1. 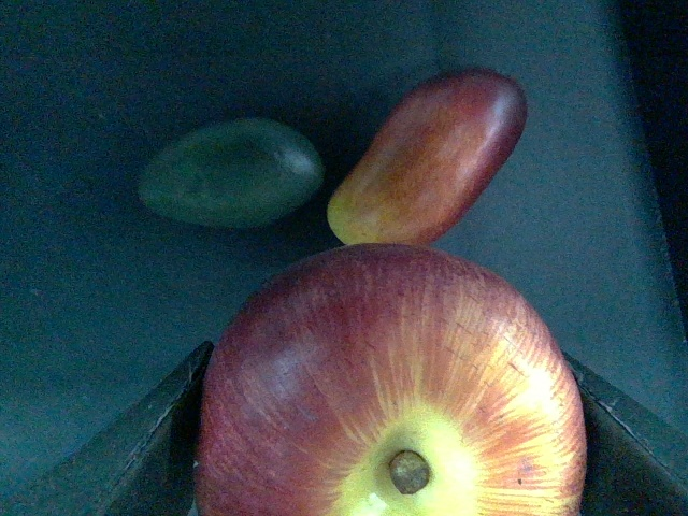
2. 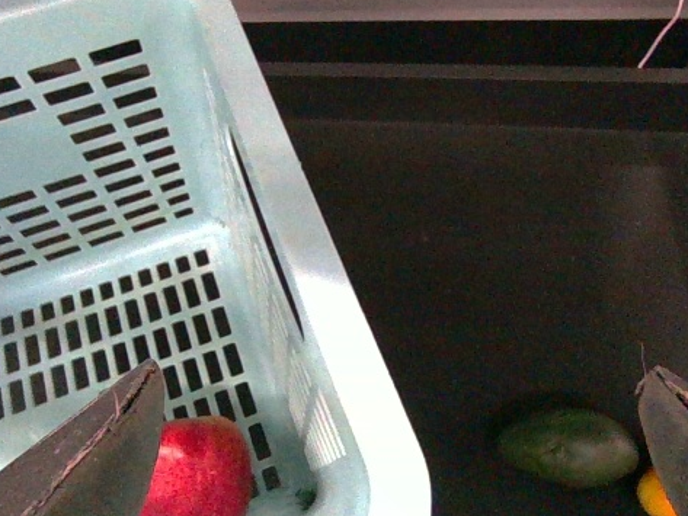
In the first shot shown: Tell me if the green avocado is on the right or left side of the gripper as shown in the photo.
left
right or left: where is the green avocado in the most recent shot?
right
